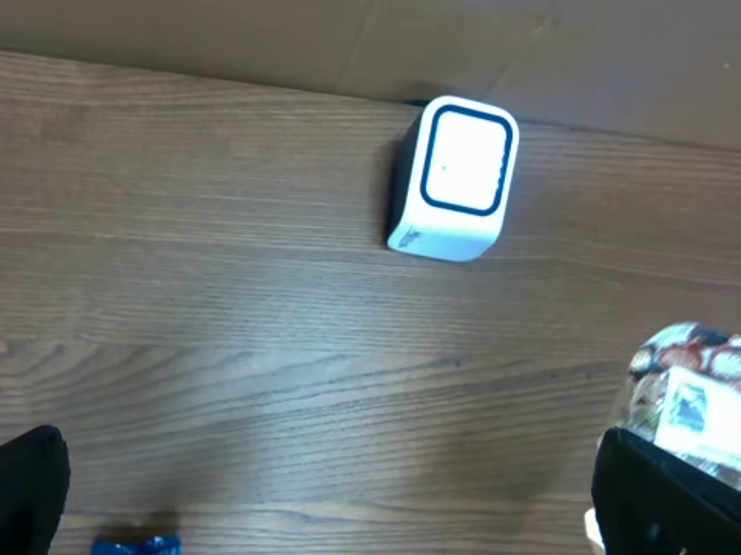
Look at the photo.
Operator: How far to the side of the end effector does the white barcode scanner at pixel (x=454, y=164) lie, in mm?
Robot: That's 108 millimeters to the right.
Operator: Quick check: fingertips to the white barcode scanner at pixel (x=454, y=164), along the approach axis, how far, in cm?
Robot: 34.5 centimeters more.
